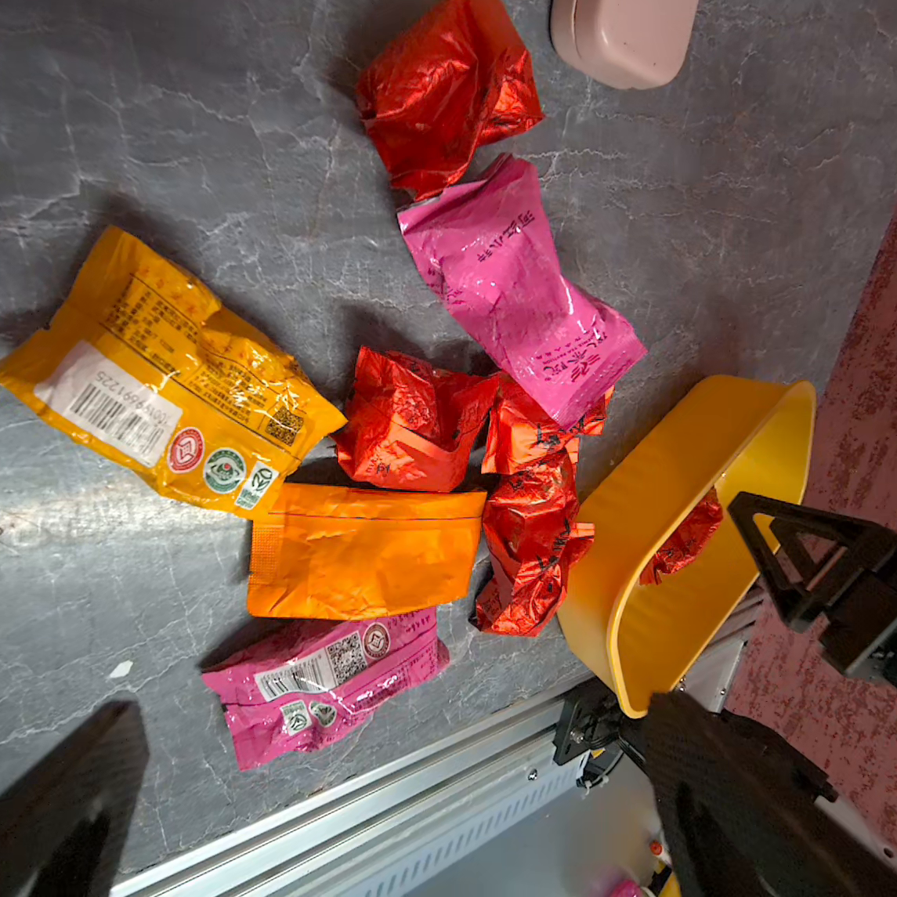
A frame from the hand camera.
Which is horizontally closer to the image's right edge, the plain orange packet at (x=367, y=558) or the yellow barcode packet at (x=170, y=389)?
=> the plain orange packet
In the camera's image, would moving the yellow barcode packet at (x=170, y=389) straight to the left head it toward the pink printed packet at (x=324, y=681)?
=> no
